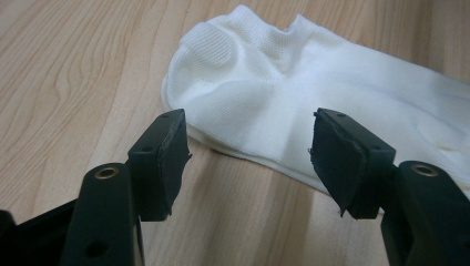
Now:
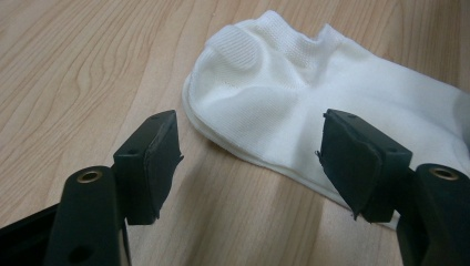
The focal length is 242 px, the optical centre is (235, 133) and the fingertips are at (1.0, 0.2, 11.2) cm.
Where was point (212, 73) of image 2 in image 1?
[188, 71]
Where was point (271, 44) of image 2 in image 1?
[244, 38]
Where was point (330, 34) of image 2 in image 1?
[302, 25]
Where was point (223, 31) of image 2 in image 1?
[196, 29]
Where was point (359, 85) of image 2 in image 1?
[333, 74]
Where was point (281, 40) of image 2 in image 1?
[253, 33]
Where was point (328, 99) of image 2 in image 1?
[304, 87]
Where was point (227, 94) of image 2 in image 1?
[205, 90]
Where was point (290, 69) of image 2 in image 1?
[265, 61]
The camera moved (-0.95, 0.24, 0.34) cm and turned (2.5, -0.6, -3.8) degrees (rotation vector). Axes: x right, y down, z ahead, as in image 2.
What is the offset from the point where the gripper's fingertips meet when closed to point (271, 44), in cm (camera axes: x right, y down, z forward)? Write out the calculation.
Same point in image 1: (244, 38)
Lens distortion: small
Corrected for the turn = (244, 38) rotated by (-2.5, 0.6, 3.8) degrees = (252, 51)
Disparity in x = 252 - 271 = -19 px
Pixels from centre = 252 - 235 = 17 px
Depth = (focal length · move right - pixels from centre · move ahead) / disparity = (242 · (-0.95) - 17 · 0.34) / (-19) = (-229.9 - 5.78) / (-19) = -235.68 / (-19) = 12.4 cm
Right of the camera = (x - centre x) · depth / focal length = (271 - 235) · 12.4 / 242 = 1.8 cm
Down from the camera = (y - centre y) · depth / focal length = (44 - 133) · 12.4 / 242 = -4.6 cm
Offset = (right, down, depth) - fingertips = (1.8, -4.6, 12.4) - (1.0, 0.2, 11.2) = (0.8, -4.8, 1.2) cm
Between the fingers? no
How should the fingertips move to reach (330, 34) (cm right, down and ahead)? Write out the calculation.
Same point in image 1: (302, 25)
Lens distortion: small
Corrected for the turn = (302, 25) rotated by (-2.5, 0.6, 3.8) degrees = (310, 42)
Disparity in x = 310 - 330 = -20 px
Pixels from centre = 310 - 235 = 75 px
Depth = (focal length · move right - pixels from centre · move ahead) / disparity = (242 · (-0.95) - 75 · 0.34) / (-20) = (-229.9 - 25.5) / (-20) = -255.4 / (-20) = 12.8 cm
Right of the camera = (x - centre x) · depth / focal length = (330 - 235) · 12.8 / 242 = 5.0 cm
Down from the camera = (y - centre y) · depth / focal length = (34 - 133) · 12.8 / 242 = -5.2 cm
Offset = (right, down, depth) - fingertips = (5.0, -5.2, 12.8) - (1.0, 0.2, 11.2) = (4.0, -5.4, 1.6) cm
Between the fingers? no
